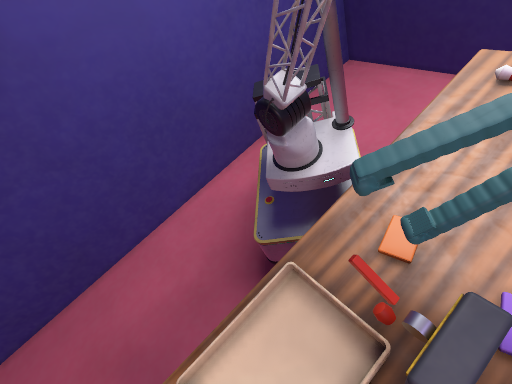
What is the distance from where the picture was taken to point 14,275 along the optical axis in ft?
4.795

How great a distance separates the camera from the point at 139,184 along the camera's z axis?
5.516ft

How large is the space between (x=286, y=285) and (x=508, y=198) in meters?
0.375

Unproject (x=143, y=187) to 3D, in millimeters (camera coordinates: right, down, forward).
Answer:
(-686, -27, 1706)

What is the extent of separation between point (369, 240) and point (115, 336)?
4.900 ft

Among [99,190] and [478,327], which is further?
[99,190]

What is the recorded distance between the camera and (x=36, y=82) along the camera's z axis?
118.7 centimetres

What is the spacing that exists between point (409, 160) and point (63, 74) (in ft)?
4.775

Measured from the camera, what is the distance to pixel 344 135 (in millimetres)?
1115

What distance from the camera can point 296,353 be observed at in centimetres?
47.8

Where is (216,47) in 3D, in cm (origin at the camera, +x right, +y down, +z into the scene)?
(-22.8, -83.5, 161.5)

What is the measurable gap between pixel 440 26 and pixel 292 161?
1.498 m

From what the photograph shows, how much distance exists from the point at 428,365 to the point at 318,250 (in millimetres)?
294

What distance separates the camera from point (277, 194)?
52.93 inches

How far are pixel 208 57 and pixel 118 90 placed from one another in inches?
21.16

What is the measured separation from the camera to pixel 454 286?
471 millimetres

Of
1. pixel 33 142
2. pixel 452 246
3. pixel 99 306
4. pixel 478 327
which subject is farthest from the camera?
pixel 99 306

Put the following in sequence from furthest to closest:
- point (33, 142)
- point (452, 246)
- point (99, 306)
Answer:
point (99, 306) > point (33, 142) > point (452, 246)

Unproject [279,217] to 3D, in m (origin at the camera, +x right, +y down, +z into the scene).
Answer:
(0.106, 0.114, 1.256)

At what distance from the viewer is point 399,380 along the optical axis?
0.420m

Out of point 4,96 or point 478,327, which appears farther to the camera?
point 4,96

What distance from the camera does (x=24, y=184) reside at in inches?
51.84

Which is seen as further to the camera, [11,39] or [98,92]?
[98,92]
